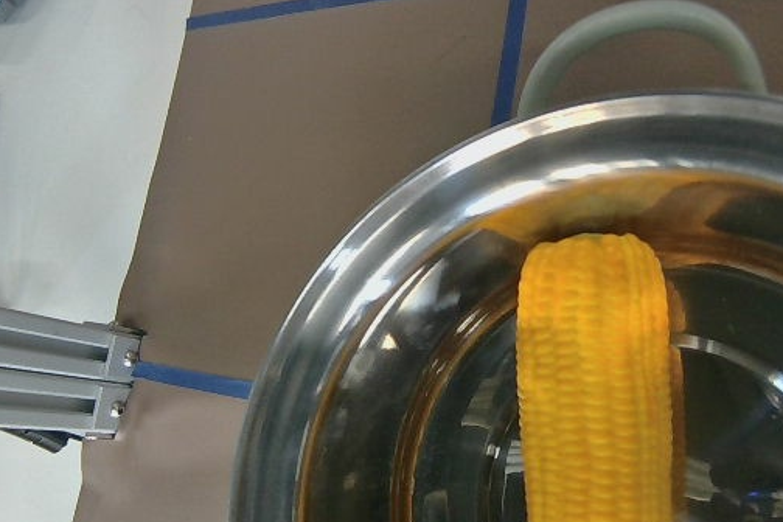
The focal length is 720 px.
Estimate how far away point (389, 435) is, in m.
0.274
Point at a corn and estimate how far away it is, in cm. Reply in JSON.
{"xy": [594, 351], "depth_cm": 21.5}
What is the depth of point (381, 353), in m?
0.258
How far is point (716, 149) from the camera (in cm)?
19.4
